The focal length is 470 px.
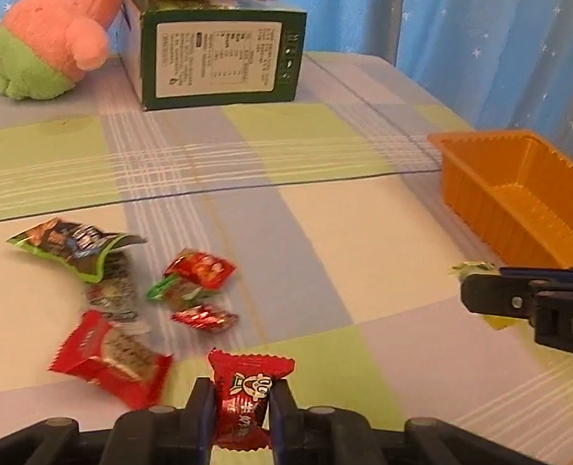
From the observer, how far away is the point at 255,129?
1.761 ft

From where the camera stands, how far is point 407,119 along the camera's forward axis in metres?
0.64

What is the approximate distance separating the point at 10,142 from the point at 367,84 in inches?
20.79

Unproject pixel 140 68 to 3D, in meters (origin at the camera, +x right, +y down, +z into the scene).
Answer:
(-0.165, -0.195, 0.508)

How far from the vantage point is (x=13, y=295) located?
301 mm

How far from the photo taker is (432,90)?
1008mm

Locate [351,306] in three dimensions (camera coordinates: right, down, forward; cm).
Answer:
(5.0, 5.6, 35.4)

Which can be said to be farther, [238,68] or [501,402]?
[238,68]

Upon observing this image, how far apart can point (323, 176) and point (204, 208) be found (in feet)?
0.45

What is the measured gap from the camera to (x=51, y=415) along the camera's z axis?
24.0 centimetres

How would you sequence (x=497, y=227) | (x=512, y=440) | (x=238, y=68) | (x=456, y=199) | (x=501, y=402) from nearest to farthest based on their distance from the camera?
(x=512, y=440) < (x=501, y=402) < (x=497, y=227) < (x=456, y=199) < (x=238, y=68)

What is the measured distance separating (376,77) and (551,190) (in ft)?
1.18

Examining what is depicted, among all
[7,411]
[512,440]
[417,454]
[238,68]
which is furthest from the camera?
[238,68]

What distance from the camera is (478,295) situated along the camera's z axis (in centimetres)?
20.8

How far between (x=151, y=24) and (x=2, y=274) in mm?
319

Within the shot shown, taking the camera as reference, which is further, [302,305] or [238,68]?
[238,68]

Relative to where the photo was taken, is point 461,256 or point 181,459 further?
point 461,256

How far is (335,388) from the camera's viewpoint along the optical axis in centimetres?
29.5

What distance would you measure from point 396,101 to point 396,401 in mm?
512

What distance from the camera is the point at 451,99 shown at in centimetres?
99.6

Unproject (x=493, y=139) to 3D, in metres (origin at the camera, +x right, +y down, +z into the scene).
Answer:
(0.243, -0.112, 0.509)

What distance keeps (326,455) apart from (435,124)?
632 millimetres

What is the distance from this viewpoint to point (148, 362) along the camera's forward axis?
0.26 metres
